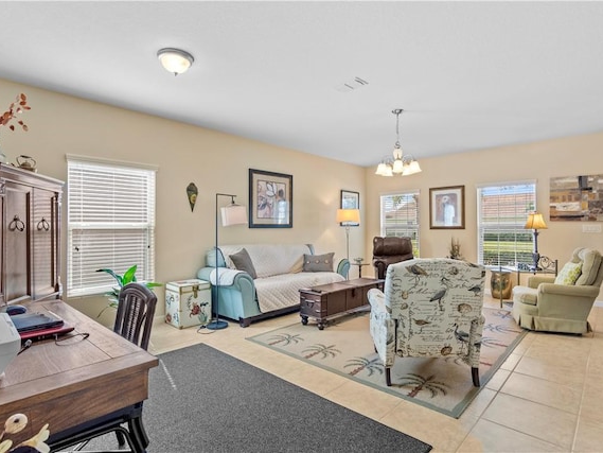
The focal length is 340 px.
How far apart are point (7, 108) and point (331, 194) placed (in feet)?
16.3

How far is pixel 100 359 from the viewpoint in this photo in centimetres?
117

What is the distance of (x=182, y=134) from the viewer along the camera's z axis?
460 centimetres

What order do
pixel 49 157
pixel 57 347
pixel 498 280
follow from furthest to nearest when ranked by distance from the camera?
pixel 498 280 → pixel 49 157 → pixel 57 347

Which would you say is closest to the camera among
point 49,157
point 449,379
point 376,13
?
point 376,13

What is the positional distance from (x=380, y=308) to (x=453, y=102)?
8.28ft

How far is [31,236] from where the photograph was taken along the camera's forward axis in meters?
2.59

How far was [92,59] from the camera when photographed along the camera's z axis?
285cm

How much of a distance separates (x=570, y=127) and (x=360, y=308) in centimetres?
387

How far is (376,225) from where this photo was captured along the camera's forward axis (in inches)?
297

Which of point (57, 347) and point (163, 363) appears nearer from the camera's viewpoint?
point (57, 347)

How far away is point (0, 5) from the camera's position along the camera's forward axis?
7.15ft

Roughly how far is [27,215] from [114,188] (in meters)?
1.52

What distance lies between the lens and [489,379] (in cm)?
267

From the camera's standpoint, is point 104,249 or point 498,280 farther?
point 498,280

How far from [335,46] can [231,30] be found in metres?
0.77

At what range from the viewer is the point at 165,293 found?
4365 millimetres

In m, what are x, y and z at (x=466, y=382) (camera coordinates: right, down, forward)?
(1.29, 1.21, 2.61)

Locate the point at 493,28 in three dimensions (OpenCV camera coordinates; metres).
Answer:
(1.34, -1.38, 2.33)

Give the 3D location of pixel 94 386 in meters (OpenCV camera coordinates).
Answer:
(-0.62, 0.48, 1.04)

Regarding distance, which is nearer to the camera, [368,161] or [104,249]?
[104,249]

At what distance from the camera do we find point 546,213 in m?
5.33

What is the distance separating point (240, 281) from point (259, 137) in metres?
2.38
